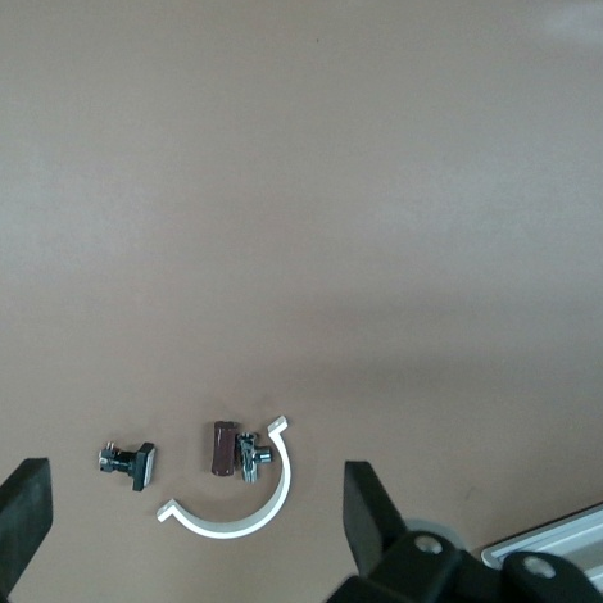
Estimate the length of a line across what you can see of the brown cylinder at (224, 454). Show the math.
True size ≈ 6.5 cm
Opposite edges: (223, 475), (226, 421)
Size in the image = √((226 − 223)² + (475 − 421)²) = 54 px
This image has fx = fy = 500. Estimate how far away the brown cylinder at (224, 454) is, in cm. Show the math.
Distance = focal length × true size ÷ size in the image = 500 × 6.5 ÷ 54 = 60.2 cm
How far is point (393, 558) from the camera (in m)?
0.103
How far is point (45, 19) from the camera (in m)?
0.567
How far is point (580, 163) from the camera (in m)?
0.616
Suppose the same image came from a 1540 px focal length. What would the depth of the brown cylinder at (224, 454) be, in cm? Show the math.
Distance = focal length × true size ÷ size in the image = 1540 × 6.5 ÷ 54 = 185.4 cm
